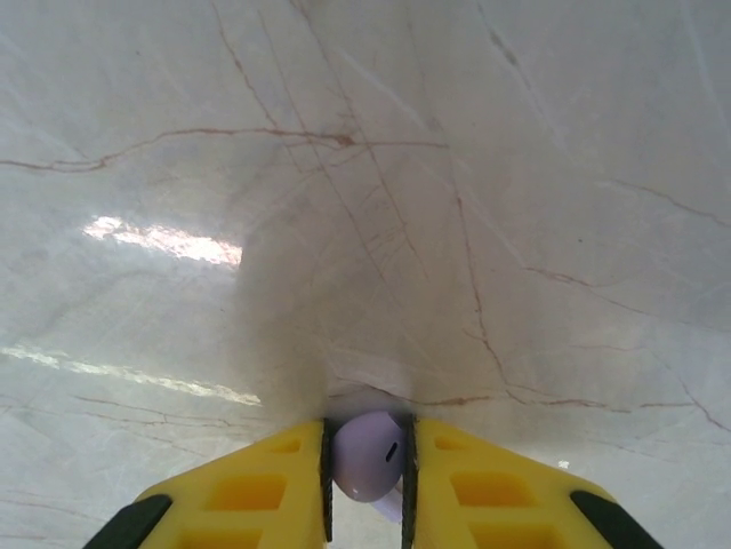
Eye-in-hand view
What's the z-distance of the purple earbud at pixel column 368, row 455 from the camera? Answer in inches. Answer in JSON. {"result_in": 3.2}
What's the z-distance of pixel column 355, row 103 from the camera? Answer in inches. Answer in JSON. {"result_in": 2.4}
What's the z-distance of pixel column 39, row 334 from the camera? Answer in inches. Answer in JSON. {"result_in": 3.2}
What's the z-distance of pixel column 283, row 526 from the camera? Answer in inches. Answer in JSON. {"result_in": 2.2}
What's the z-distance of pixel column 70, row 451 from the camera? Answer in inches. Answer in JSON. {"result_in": 3.9}
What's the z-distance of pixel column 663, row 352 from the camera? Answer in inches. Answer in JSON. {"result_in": 3.1}
